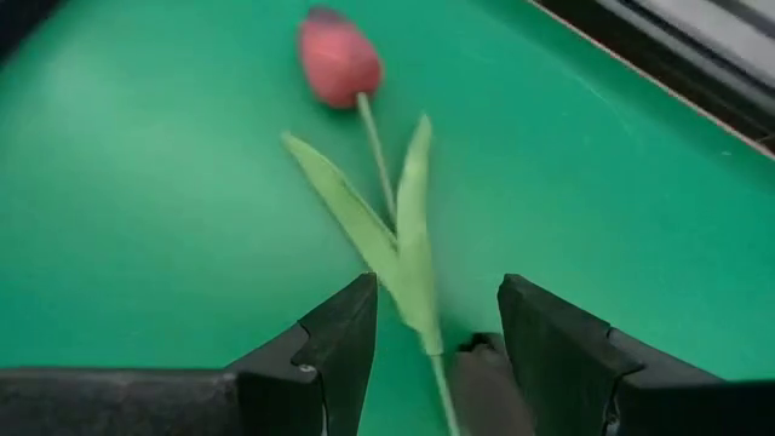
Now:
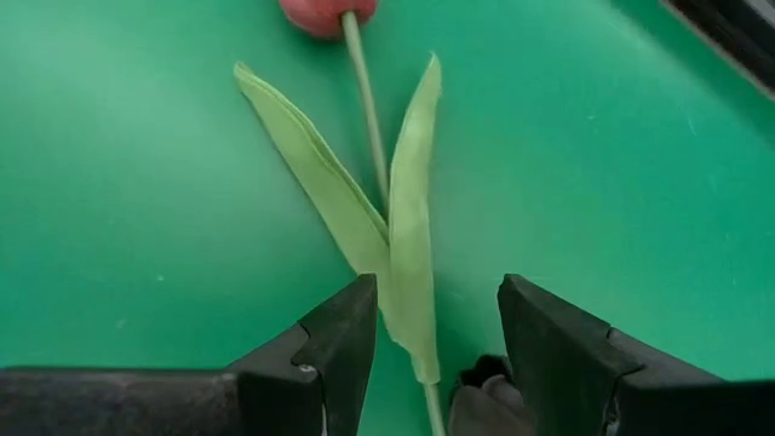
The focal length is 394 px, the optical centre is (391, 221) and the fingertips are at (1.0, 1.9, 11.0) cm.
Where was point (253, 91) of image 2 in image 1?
[296, 150]
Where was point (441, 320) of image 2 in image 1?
[443, 306]
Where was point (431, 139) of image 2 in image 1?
[427, 175]
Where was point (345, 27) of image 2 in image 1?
[358, 101]
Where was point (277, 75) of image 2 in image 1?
[312, 137]
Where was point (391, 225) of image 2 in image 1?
[399, 239]
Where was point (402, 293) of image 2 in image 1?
[409, 288]
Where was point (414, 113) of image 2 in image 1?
[411, 155]
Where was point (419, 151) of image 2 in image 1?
[418, 184]
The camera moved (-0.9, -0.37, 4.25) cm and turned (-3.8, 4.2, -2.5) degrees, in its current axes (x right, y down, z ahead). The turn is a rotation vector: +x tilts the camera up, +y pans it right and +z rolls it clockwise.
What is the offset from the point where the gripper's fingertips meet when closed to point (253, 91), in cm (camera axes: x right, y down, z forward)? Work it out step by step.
Same point in image 1: (296, 150)
Lens distortion: small
With the camera's turn undone = (296, 150) rotated by (3.8, -4.2, 2.5) degrees = (267, 116)
Disparity in y = 116 − 91 = 25 px
Pixels from centre = 116 − 221 = -105 px
Depth = (focal length × move down − pixels from centre × move ahead) ÷ disparity = (394 × (-0.37) − (-105) × 4.25) ÷ 25 = (-145.78 − (-446.25)) ÷ 25 = 300.47 ÷ 25 = 12.0 cm
Right of the camera = (x − centre x) × depth ÷ focal length = (253 − 391) × 12.0 ÷ 394 = -4.2 cm
Down from the camera = (y − centre y) × depth ÷ focal length = (91 − 221) × 12.0 ÷ 394 = -4.0 cm
Offset = (right, down, depth) − fingertips = (-4.2, -4.0, 12.0) − (1.0, 1.9, 11.0) = (-5.2, -5.9, 1.0) cm
Would the fingertips close on that exact spot? no
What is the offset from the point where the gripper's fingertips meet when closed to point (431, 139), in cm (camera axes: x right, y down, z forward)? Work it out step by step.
Same point in image 1: (427, 175)
Lens distortion: small
With the camera's turn undone = (427, 175) rotated by (3.8, -4.2, 2.5) degrees = (401, 150)
Disparity in x = 401 − 431 = -30 px
Pixels from centre = 401 − 391 = 10 px
Depth = (focal length × move right − pixels from centre × move ahead) ÷ disparity = (394 × (-0.9) − 10 × 4.25) ÷ (-30) = (-354.6 − 42.5) ÷ (-30) = -397.1 ÷ (-30) = 13.2 cm
Right of the camera = (x − centre x) × depth ÷ focal length = (431 − 391) × 13.2 ÷ 394 = 1.3 cm
Down from the camera = (y − centre y) × depth ÷ focal length = (139 − 221) × 13.2 ÷ 394 = -2.7 cm
Offset = (right, down, depth) − fingertips = (1.3, -2.7, 13.2) − (1.0, 1.9, 11.0) = (0.3, -4.6, 2.2) cm
Would the fingertips close on that exact spot? no
